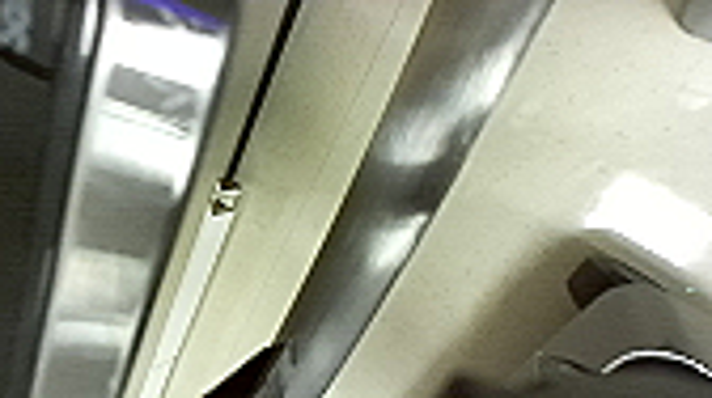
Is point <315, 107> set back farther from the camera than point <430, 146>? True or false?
true

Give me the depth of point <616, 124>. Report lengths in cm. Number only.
59.1

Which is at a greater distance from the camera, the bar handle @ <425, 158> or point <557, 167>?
point <557, 167>

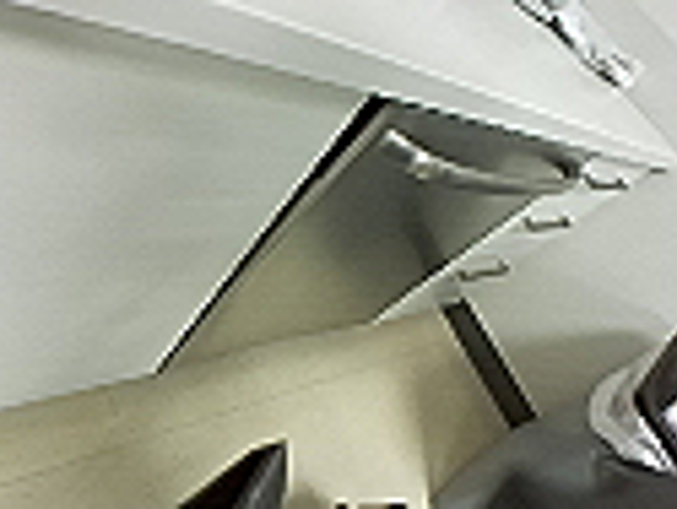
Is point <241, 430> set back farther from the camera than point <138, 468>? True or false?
true

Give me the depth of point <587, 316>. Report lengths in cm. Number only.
142.0

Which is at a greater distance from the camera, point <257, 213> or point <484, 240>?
point <484, 240>

